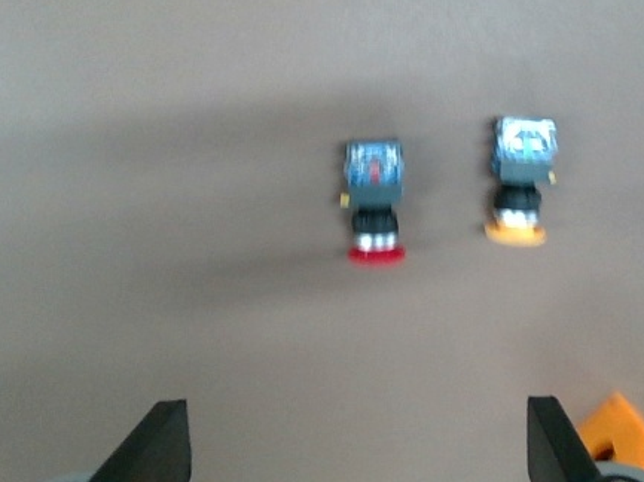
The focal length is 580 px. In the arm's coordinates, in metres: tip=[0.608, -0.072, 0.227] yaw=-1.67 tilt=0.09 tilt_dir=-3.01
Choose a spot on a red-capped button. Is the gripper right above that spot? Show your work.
Red-capped button: pixel (375, 200)
Going straight down, the gripper lands at: (368, 228)
Error right in the picture ≈ 0.005 m
Error up in the picture ≈ 0.019 m
Picture right, in the arm's axes = (cos(yaw), sin(yaw)) = (cos(-1.67), sin(-1.67)) = (-0.099, -0.995)
Picture up, in the arm's axes = (-sin(yaw), cos(yaw)) = (0.995, -0.099)
Move = error right × picture right + error up × picture up = 0.005 × (-0.099, -0.995) + 0.019 × (0.995, -0.099) = (0.018, -0.007) m
Target = tip + move = (0.608, -0.072) + (0.018, -0.007) = (0.626, -0.079) m
Distance to move = √(0.018² + (-0.007)²) = 0.019 m
Lined up (within 0.02 m)? 0.019 < 0.02, so yes
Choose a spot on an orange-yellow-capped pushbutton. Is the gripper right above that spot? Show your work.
Orange-yellow-capped pushbutton: pixel (524, 180)
Going straight down, the gripper lands at: (368, 228)
Error right in the picture ≈ 0.097 m
Error up in the picture ≈ 0.030 m
Picture right, in the arm's axes = (cos(yaw), sin(yaw)) = (cos(-1.67), sin(-1.67)) = (-0.099, -0.995)
Picture up, in the arm's axes = (-sin(yaw), cos(yaw)) = (0.995, -0.099)
Move = error right × picture right + error up × picture up = 0.097 × (-0.099, -0.995) + 0.030 × (0.995, -0.099) = (0.020, -0.099) m
Target = tip + move = (0.608, -0.072) + (0.020, -0.099) = (0.628, -0.171) m
Distance to move = √(0.020² + (-0.099)²) = 0.101 m
Lined up (within 0.02 m)? 0.101 ≥ 0.02, so no
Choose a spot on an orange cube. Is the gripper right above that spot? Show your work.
Orange cube: pixel (641, 450)
Going straight down, the gripper lands at: (368, 228)
Error right in the picture ≈ 0.174 m
Error up in the picture ≈ -0.143 m
Picture right, in the arm's axes = (cos(yaw), sin(yaw)) = (cos(-1.67), sin(-1.67)) = (-0.099, -0.995)
Picture up, in the arm's axes = (-sin(yaw), cos(yaw)) = (0.995, -0.099)
Move = error right × picture right + error up × picture up = 0.174 × (-0.099, -0.995) + (-0.143) × (0.995, -0.099) = (-0.160, -0.159) m
Target = tip + move = (0.608, -0.072) + (-0.160, -0.159) = (0.448, -0.231) m
Distance to move = √((-0.160)² + (-0.159)²) = 0.226 m
Lined up (within 0.02 m)? 0.226 ≥ 0.02, so no
